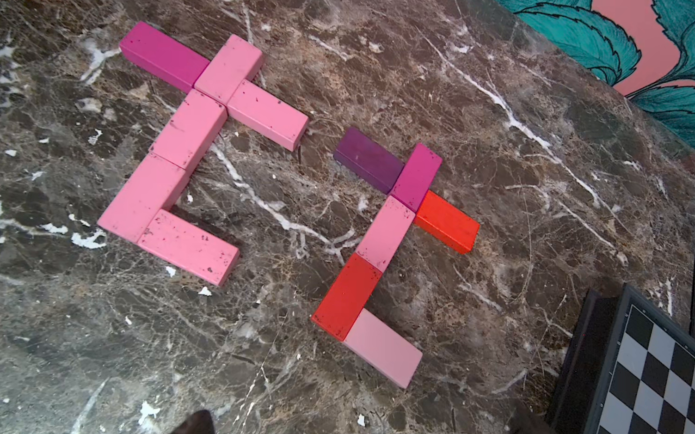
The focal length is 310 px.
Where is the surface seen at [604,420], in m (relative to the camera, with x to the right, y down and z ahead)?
(0.213, 0.157, 0.235)

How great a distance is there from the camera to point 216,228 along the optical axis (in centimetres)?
25.0

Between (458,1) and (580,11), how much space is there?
16.8 cm

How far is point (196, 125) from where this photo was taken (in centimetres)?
25.8

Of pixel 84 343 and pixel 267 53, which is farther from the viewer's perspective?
pixel 267 53

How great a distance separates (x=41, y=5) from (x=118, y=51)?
0.062 m

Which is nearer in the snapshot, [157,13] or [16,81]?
[16,81]

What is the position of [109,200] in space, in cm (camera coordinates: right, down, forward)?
(-17.5, -1.0, 24.0)

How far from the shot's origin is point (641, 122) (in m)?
0.415

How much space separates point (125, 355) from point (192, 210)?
4.10 inches

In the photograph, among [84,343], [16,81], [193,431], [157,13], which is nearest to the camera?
[193,431]

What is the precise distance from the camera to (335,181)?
0.286 meters

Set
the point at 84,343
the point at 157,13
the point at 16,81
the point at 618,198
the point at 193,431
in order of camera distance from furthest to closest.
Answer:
the point at 618,198 → the point at 157,13 → the point at 16,81 → the point at 84,343 → the point at 193,431

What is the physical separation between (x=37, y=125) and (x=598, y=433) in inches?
19.17

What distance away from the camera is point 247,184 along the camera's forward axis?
267 millimetres

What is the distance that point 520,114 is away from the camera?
0.367 meters

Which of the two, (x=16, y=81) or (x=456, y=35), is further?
(x=456, y=35)

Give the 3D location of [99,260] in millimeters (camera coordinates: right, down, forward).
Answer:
(-175, 30, 226)

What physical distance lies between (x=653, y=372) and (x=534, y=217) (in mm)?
166

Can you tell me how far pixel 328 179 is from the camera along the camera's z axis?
0.285 metres

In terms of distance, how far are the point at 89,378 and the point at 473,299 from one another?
299 mm

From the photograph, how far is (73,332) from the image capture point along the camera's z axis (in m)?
0.209

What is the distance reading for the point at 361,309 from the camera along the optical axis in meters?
0.242
